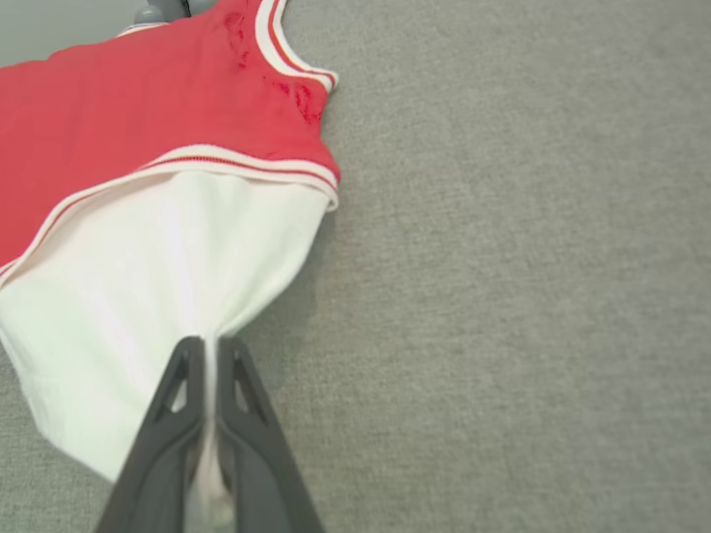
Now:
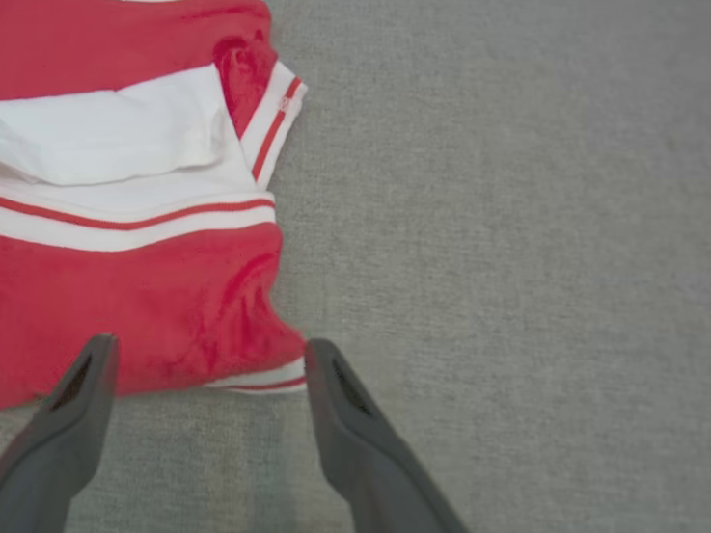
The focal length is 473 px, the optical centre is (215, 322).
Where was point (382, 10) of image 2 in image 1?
[335, 32]
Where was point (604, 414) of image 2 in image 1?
[645, 334]
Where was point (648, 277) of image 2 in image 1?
[666, 183]
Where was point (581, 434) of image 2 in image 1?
[621, 360]
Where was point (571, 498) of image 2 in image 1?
[626, 432]
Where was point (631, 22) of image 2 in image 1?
out of view
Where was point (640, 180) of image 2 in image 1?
[632, 95]
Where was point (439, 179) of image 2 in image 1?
[409, 154]
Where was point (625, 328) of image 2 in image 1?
[650, 240]
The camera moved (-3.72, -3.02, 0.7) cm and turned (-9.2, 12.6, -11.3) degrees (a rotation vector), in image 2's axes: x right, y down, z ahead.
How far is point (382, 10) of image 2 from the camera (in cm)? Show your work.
Same point in image 1: (335, 32)
Lens distortion: small
With the camera's turn undone = (335, 32) rotated by (9.2, -12.6, 11.3) degrees = (302, -45)
Shift in x = 302 − 382 = -80 px
Pixels from centre = 302 − 215 = 87 px
Depth = (focal length × move right − pixels from centre × move ahead) ÷ shift = (473 × (-3.72) − 87 × 0.7) ÷ (-80) = (-1759.56 − 60.9) ÷ (-80) = -1820.46 ÷ (-80) = 22.8 cm
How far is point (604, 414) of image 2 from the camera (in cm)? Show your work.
Same point in image 1: (645, 334)
Lens distortion: too large to triangulate
Depth ≈ 15.9 cm
